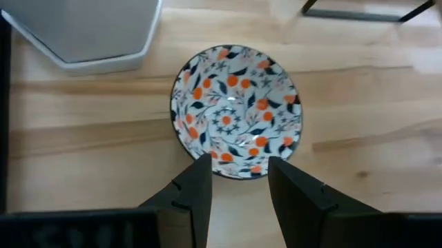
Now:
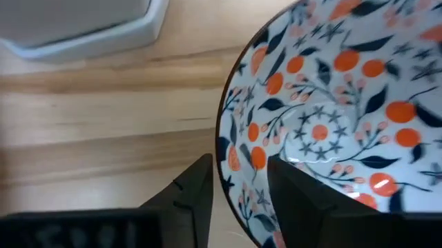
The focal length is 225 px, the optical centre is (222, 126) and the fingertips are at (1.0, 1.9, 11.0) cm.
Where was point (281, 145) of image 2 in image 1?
[205, 127]
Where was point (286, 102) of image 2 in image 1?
[205, 104]
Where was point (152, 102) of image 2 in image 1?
[134, 102]
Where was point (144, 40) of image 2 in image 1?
[135, 66]
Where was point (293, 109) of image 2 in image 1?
[210, 108]
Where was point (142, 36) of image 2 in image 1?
[135, 63]
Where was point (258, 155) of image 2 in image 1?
[193, 132]
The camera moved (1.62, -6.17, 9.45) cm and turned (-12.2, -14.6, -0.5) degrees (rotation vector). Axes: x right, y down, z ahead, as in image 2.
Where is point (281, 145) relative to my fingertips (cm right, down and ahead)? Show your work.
In image 1: (205, 127)
Lens distortion: small
Without the rotation = (205, 127) rotated by (12.2, 14.6, 0.5) degrees = (264, 78)
Parallax in y = 78 - 145 = -67 px
Pixels from centre = 78 - 126 = -48 px
Depth = (focal length * move down - pixels from centre * move ahead) / parallax = (225 * (-6.17) - (-48) * 9.45) / (-67) = (-1388.25 - (-453.6)) / (-67) = -934.65 / (-67) = 13.9 cm
Right of the camera = (x - centre x) * depth / focal length = (281 - 222) * 13.9 / 225 = 3.6 cm
Down from the camera = (y - centre y) * depth / focal length = (145 - 126) * 13.9 / 225 = 1.2 cm
From the fingertips = (right, down, depth) - fingertips = (3.6, 1.2, 13.9) - (1.0, 1.9, 11.0) = (2.6, -0.7, 2.9) cm
Between the fingers? no
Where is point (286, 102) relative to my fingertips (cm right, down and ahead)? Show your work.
In image 1: (205, 104)
Lens distortion: small
Without the rotation = (205, 104) rotated by (12.2, 14.6, 0.5) degrees = (264, 53)
Parallax in y = 53 - 102 = -49 px
Pixels from centre = 53 - 126 = -73 px
Depth = (focal length * move down - pixels from centre * move ahead) / parallax = (225 * (-6.17) - (-73) * 9.45) / (-49) = (-1388.25 - (-689.85)) / (-49) = -698.4 / (-49) = 14.3 cm
Right of the camera = (x - centre x) * depth / focal length = (286 - 222) * 14.3 / 225 = 4.1 cm
Down from the camera = (y - centre y) * depth / focal length = (102 - 126) * 14.3 / 225 = -1.5 cm
From the fingertips = (right, down, depth) - fingertips = (4.1, -1.5, 14.3) - (1.0, 1.9, 11.0) = (3.1, -3.4, 3.3) cm
Between the fingers? no
